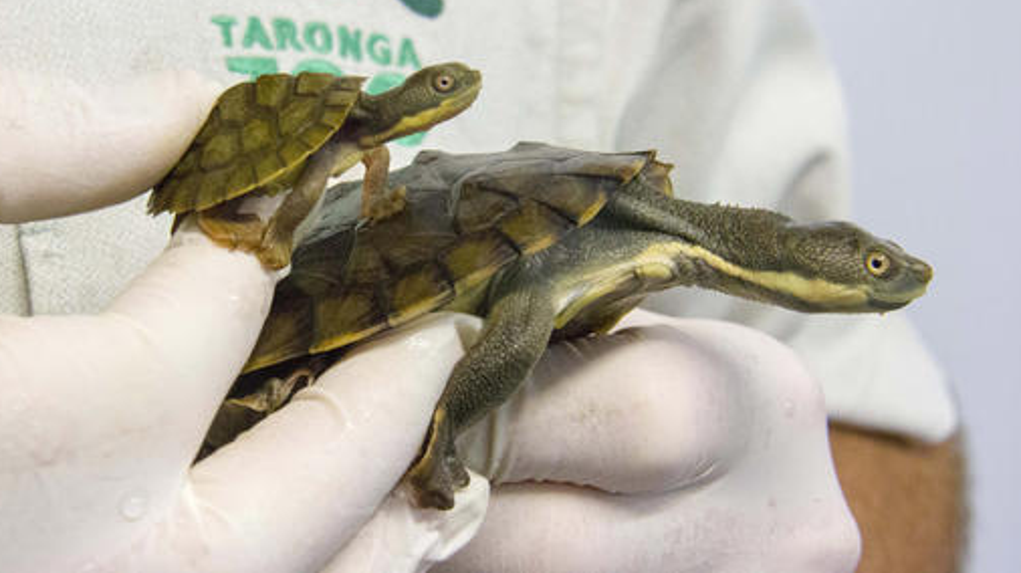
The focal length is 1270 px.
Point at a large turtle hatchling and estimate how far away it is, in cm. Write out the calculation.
Location: (535, 277)
Endpoints: (269, 319), (917, 259)
Apparent size = √((917 - 269)² + (319 - 259)²) = 651 px
Real size ≈ 9.5 cm
Distance = focal length × real size / apparent size = 1270 × 9.5 / 651 = 18.5 cm
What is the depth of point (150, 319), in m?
0.16
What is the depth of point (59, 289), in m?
0.22
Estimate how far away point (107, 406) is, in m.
0.16
